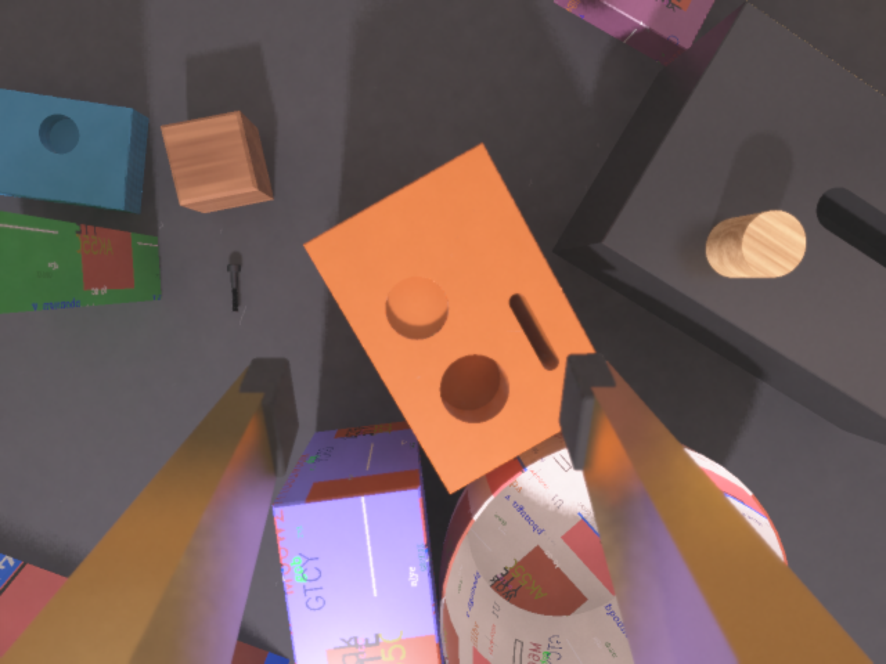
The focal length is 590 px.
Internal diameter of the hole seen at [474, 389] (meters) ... 0.022 m
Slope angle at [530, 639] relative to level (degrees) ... 69 deg
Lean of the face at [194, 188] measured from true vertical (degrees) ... 90 deg
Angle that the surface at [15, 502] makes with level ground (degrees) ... 0 deg
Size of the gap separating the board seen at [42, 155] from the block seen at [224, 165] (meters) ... 0.017 m
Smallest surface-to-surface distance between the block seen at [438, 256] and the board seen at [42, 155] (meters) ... 0.084 m
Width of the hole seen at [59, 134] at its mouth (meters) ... 0.015 m
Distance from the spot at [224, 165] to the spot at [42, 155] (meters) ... 0.077 m
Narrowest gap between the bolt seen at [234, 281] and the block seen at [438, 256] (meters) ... 0.040 m
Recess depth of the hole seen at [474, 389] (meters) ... 0.019 m
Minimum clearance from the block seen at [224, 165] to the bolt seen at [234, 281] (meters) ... 0.023 m
